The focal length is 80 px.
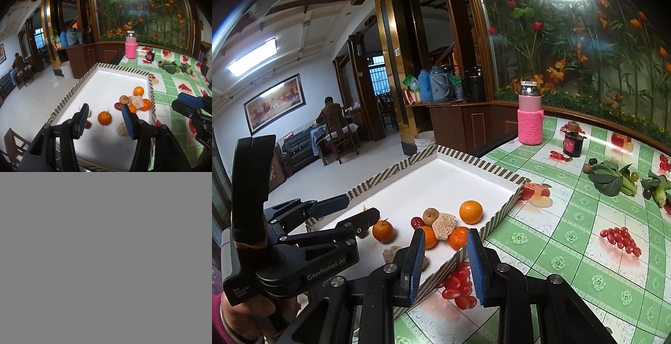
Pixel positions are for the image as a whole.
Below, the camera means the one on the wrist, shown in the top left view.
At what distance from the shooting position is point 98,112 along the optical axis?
0.200 meters

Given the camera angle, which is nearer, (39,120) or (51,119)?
(51,119)

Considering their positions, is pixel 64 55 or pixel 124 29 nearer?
pixel 124 29

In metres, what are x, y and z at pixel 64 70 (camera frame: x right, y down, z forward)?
(-0.924, -0.371, 1.663)

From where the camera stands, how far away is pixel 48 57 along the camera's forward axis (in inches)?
119.74

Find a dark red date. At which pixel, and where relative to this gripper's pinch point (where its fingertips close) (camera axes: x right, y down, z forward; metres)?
[118, 105], offset (0.034, 0.014, 0.069)

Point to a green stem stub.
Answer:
(108, 111)

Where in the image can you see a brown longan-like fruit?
(124, 99)

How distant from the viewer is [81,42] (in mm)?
1337

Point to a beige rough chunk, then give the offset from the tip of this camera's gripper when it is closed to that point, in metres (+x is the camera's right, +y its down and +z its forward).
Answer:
(136, 101), offset (0.079, 0.004, 0.061)

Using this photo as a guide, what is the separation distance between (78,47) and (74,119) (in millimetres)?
1440

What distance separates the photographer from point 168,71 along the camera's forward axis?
345 mm

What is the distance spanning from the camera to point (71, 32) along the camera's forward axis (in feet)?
3.727

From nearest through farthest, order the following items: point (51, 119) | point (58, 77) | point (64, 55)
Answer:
point (51, 119) < point (64, 55) < point (58, 77)

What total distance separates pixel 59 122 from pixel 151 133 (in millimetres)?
198

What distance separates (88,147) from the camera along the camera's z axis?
0.133 m

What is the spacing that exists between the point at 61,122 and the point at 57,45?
1.851 m

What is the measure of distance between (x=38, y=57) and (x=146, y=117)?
12.384ft

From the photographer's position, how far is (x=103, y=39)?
127.0 cm

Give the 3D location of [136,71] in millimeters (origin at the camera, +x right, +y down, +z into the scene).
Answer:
(126, -59, 300)

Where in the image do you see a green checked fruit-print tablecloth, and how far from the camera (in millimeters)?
(172, 84), 267 millimeters

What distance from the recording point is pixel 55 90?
149.9 centimetres
